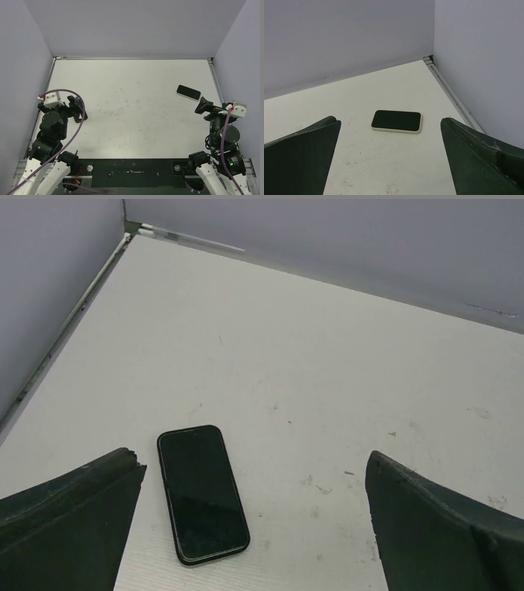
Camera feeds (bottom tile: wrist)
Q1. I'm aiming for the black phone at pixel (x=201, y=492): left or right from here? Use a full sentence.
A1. Aligning the TCP with the black phone at pixel (x=201, y=492) requires a shift to the left.

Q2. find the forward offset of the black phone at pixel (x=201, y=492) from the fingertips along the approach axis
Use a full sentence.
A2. Looking down the gripper's axis, the fingertips are behind the black phone at pixel (x=201, y=492) by 111 mm.

